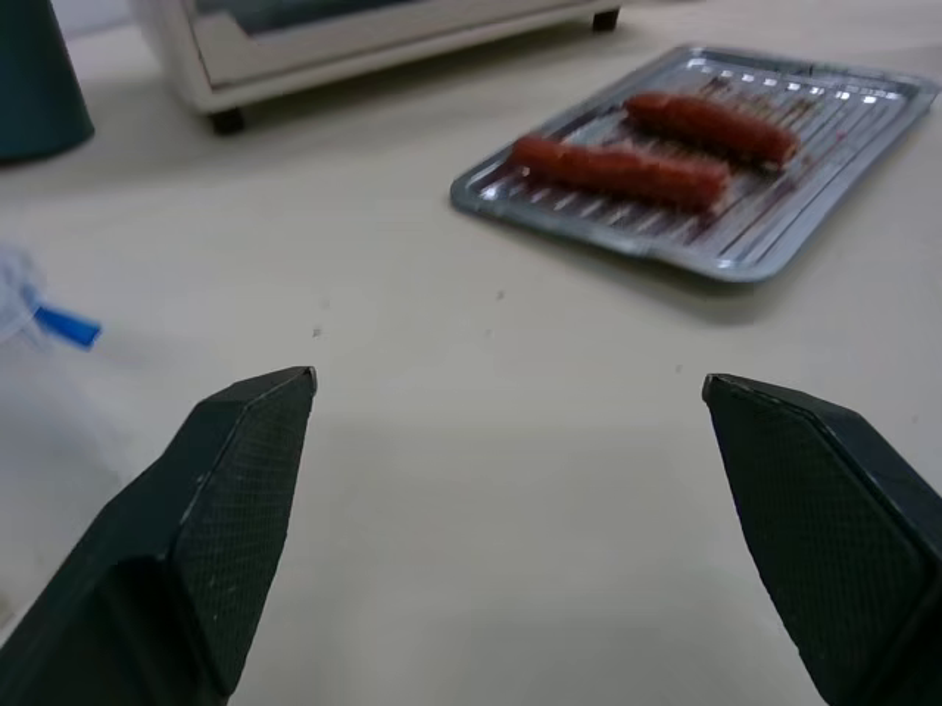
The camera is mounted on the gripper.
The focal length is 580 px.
> Not the length, the width: how wide is the sausage at (692, 184) in cm? Answer in a sentence.
The width of the sausage at (692, 184) is 1.8 cm.
> In the real world, how long is the sausage at (692, 184) in cm? Answer in a sentence.
Tip to tip, the sausage at (692, 184) measures about 9.4 cm.
> Which is closer to the camera if you compare the sausage at (692, 184) and the tray? Answer in a sentence.
Comparing the sausage at (692, 184) and the tray, the smaller distance from the camera belongs to the sausage.
